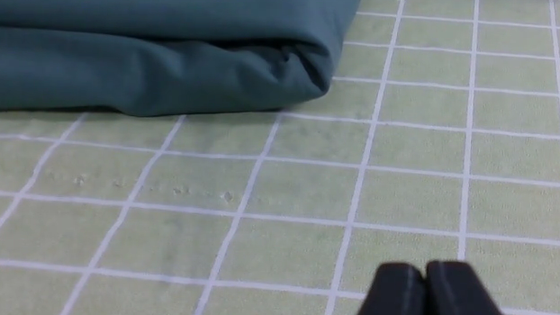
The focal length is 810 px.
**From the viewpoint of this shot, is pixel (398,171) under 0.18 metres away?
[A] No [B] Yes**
[A]

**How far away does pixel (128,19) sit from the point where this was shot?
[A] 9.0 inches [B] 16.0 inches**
[B]

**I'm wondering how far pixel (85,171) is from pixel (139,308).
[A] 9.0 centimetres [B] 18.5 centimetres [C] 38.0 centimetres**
[A]

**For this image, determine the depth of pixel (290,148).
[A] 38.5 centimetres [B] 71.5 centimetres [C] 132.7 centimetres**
[A]

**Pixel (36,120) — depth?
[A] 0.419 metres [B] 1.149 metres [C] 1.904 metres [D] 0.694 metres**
[A]

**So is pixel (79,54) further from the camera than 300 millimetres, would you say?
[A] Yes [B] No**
[A]

